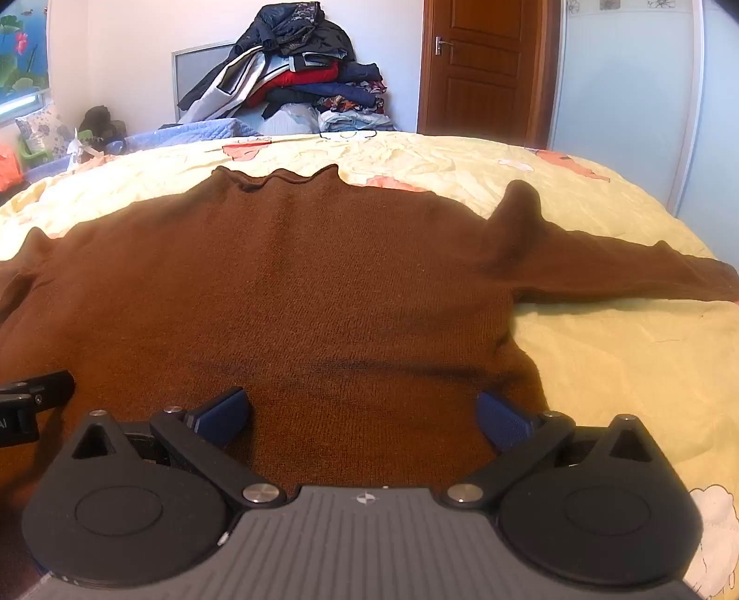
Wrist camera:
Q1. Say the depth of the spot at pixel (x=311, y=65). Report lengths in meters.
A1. That's 1.546 metres.

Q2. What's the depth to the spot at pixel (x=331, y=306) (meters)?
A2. Depth: 0.182 metres.

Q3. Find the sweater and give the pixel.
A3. (x=285, y=287)

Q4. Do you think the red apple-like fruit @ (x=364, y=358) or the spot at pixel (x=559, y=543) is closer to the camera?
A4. There isn't a red apple-like fruit in this view.

